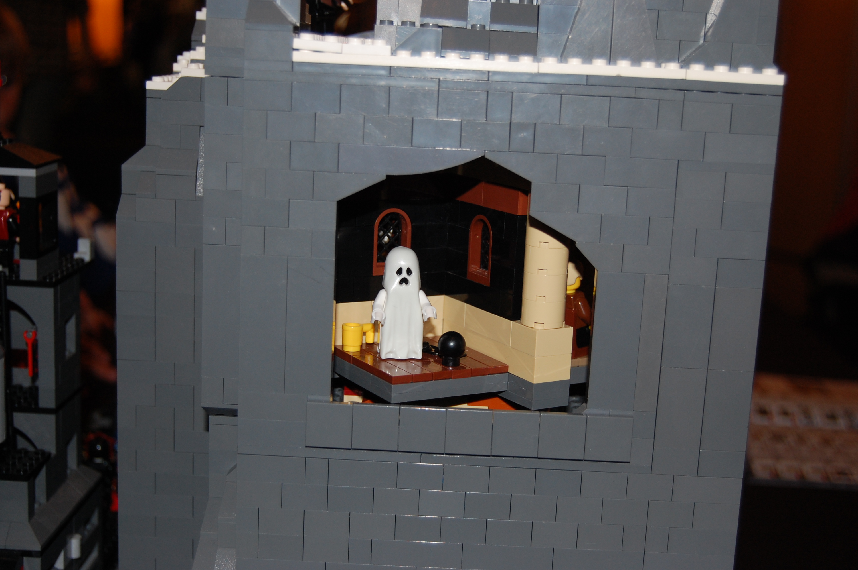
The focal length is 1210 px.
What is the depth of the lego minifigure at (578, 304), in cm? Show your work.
Endpoints: (575, 263), (575, 358)
True span ≈ 3.6 cm
Apparent span = 358 - 263 = 95 px
Distance = focal length * true span / apparent span = 1210 * 3.6 / 95 = 45.9 cm
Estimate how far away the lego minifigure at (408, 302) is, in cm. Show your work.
Endpoints: (414, 252), (383, 359)
True span ≈ 4.1 cm
Apparent span = sqrt((414 - 383)^2 + (359 - 252)^2) = 111 px
Distance = focal length * true span / apparent span = 1210 * 4.1 / 111 = 44.7 cm
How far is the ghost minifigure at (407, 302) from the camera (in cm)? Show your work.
Endpoints: (413, 251), (382, 359)
True span ≈ 4.1 cm
Apparent span = sqrt((413 - 382)^2 + (359 - 251)^2) = 112 px
Distance = focal length * true span / apparent span = 1210 * 4.1 / 112 = 44.3 cm
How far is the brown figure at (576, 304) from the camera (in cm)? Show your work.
Endpoints: (577, 261), (577, 358)
True span ≈ 3.7 cm
Apparent span = 358 - 261 = 97 px
Distance = focal length * true span / apparent span = 1210 * 3.7 / 97 = 46.2 cm
